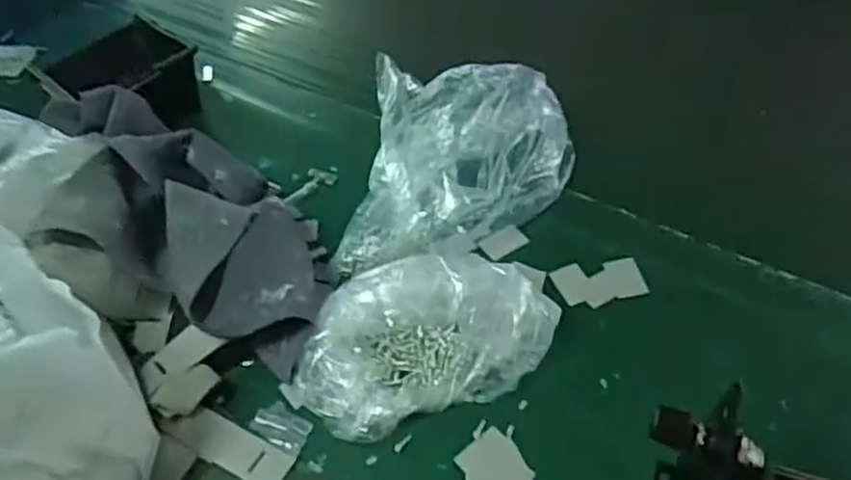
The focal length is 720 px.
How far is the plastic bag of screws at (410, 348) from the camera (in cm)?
46.2
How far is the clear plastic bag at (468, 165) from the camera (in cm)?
55.2
